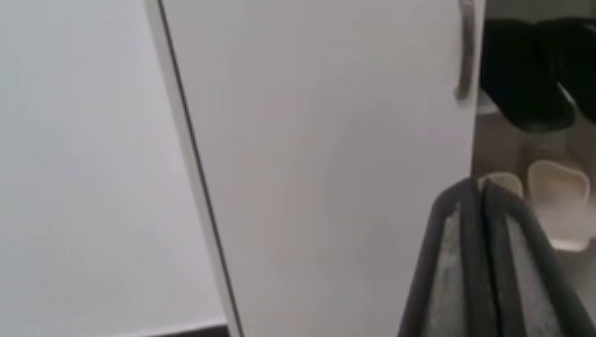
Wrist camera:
[request] How far are the spot at pixel <224, 161> and the spot at pixel <594, 61> from each other in centimeters? Roughly is fine.
[reply] 37 centimeters
[request] Between the spot at pixel <98, 35> and the spot at pixel <566, 100>, how far is it in centimeters? Roughly is fine.
[reply] 46 centimeters
[request] In terms of distance from the camera, by what margin does the spot at pixel <394, 303> exceed the spot at pixel <224, 161> in centimeters? Roughly is fine.
[reply] 13 centimeters
[request] Need depth of the spot at pixel <303, 214> from the camera. Measure in centimeters. Roughly is fine.
[reply] 56 centimeters
[request] Does the spot at pixel <98, 35> appear deeper in the image than the spot at pixel <594, 61>? Answer yes or no.
[reply] Yes
[request] If I'm looking through this camera, how far away is the spot at pixel <566, 100> in centimeters? Roughly is fine.
[reply] 57 centimeters
[request] From this vantage point, how far off is the spot at pixel <491, 47> in centimeters? Roughly is fine.
[reply] 64 centimeters
